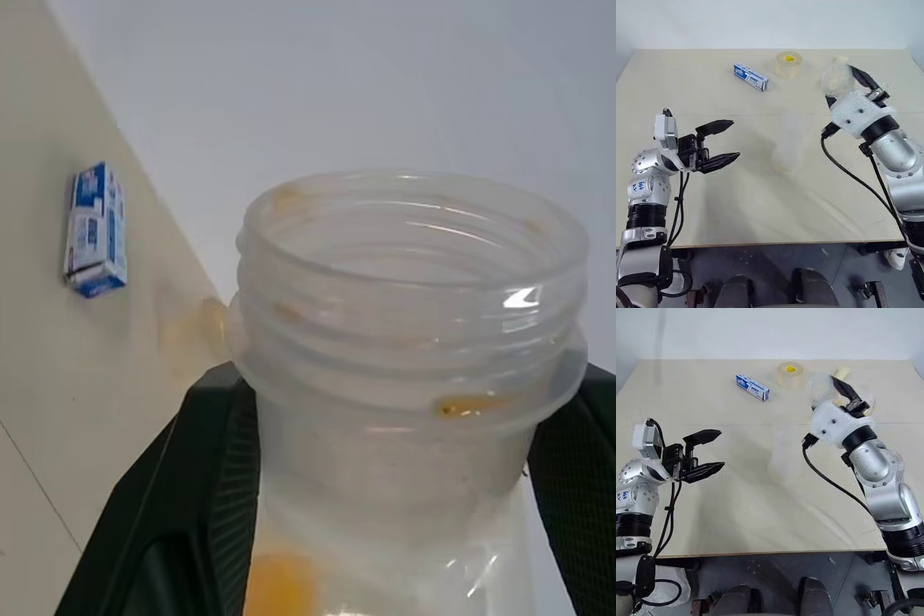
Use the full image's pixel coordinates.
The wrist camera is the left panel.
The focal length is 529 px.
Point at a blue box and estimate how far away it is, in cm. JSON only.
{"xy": [96, 231], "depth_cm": 43.7}
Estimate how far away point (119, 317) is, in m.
0.464
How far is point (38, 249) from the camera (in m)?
0.404
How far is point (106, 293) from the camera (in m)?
0.461
